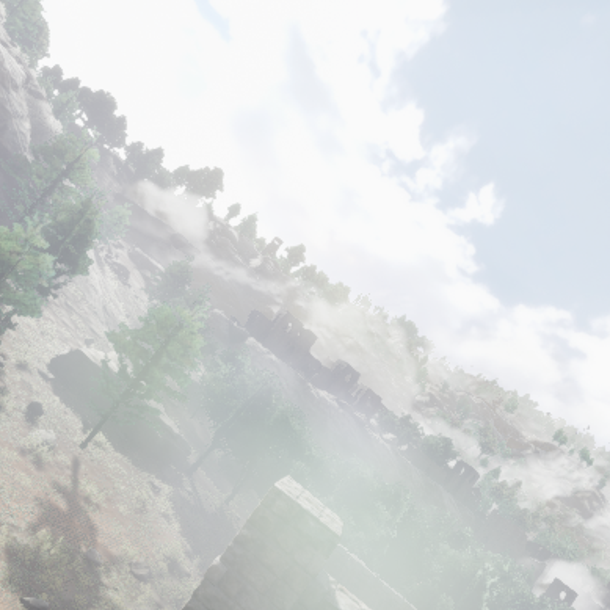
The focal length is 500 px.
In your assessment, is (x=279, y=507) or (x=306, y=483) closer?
(x=279, y=507)

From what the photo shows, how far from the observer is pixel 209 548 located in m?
35.3

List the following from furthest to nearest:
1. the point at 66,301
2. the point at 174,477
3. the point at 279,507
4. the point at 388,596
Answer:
the point at 66,301, the point at 174,477, the point at 388,596, the point at 279,507

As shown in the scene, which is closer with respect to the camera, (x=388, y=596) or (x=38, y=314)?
(x=38, y=314)

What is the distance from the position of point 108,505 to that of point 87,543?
456cm

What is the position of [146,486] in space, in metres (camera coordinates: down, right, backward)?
(12.97, -10.99, -34.80)

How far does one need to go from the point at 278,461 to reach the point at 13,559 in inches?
1137

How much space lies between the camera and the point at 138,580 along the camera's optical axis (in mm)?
25477

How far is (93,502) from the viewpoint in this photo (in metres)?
28.2

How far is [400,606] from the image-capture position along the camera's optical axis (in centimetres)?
3223

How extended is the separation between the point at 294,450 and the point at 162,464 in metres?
12.2

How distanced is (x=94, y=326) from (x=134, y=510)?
90.4 feet

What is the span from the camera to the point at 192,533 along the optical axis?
1390 inches

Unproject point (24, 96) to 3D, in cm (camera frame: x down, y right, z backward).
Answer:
(-2078, -2859, -5837)

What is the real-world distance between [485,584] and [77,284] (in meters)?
55.6

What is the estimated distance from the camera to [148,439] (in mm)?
40838

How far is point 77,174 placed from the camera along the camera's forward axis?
4866 centimetres

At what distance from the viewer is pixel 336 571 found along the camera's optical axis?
1316 inches

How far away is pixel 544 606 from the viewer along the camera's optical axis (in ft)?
195

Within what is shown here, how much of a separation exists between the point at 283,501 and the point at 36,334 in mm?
39317

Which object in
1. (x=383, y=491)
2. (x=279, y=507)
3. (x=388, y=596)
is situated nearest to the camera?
(x=279, y=507)

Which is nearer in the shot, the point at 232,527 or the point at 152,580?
the point at 152,580

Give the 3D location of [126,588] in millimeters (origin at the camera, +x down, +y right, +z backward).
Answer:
(14394, -8948, -24333)
